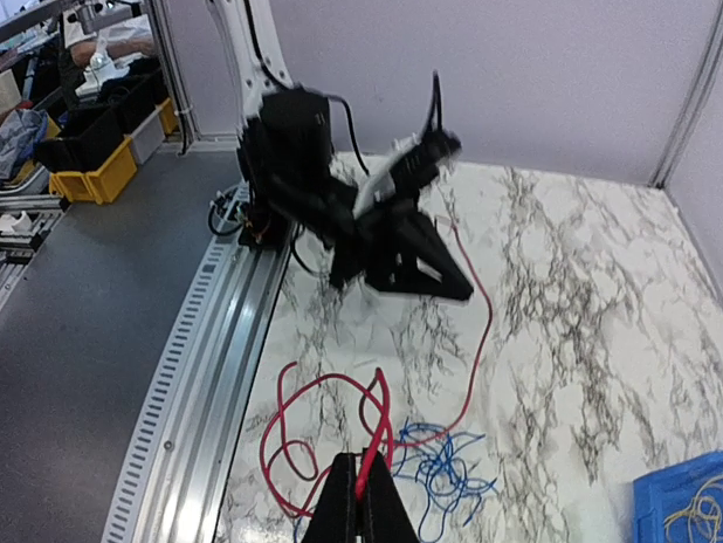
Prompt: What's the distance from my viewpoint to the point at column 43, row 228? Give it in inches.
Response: 24.4

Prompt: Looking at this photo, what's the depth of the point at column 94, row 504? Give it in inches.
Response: 12.9

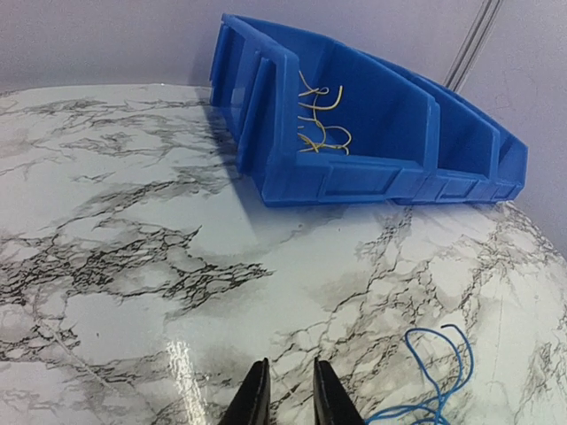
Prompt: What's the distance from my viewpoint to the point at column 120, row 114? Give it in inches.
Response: 10.8

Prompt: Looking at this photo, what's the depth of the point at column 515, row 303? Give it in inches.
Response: 9.6

